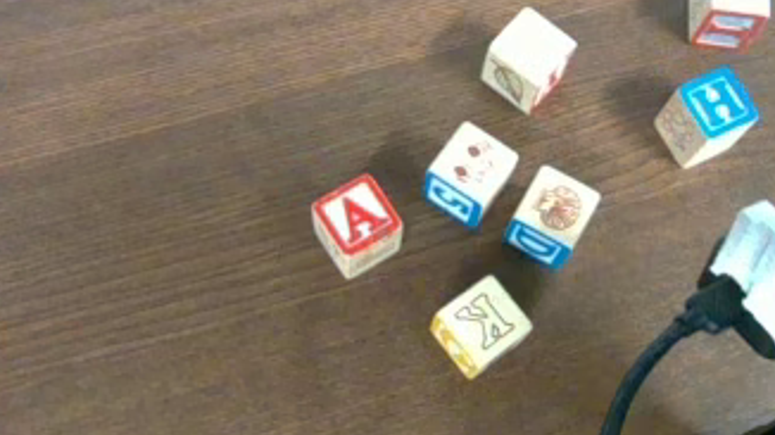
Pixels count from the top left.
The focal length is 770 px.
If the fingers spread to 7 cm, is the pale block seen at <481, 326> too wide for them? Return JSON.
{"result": false}
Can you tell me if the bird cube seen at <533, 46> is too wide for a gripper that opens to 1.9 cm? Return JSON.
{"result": true}
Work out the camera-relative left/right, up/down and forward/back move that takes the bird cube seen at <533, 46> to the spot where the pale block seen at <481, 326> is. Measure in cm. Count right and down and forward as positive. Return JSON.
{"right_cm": -2.8, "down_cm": 13.4, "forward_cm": -3.9}
